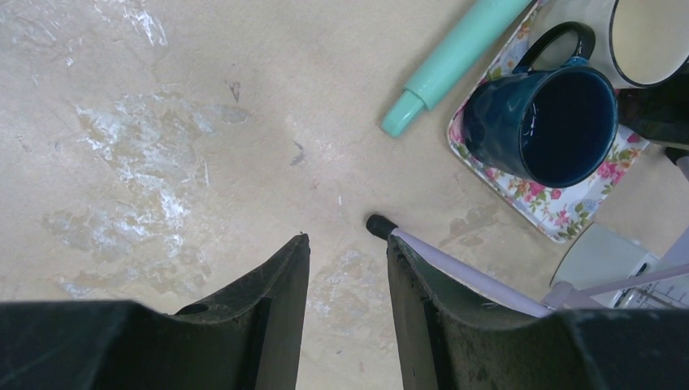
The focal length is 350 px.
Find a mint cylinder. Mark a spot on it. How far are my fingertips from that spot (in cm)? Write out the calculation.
Where the fingertips would meet: pixel (346, 262), depth ≈ 14.8 cm
Mint cylinder: pixel (450, 61), depth ≈ 27.8 cm
Ahead = object depth - fingertip depth = 27.8 - 14.8 = 13.0 cm
Right of the fingertips ≈ 8.1 cm
Down from the fingertips ≈ -13.6 cm
Straight-line distance = √(ahead² + right² + down²) = √(13.0² + 8.1² + (-13.6)²) = 20.5 cm
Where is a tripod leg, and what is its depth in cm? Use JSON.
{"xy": [378, 227], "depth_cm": 31.7}
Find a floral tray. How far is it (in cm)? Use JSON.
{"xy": [561, 213], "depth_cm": 39.2}
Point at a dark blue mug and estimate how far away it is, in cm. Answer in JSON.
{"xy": [545, 122], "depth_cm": 32.0}
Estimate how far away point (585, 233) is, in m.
0.412
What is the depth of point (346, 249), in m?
0.336
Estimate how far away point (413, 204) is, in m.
0.341
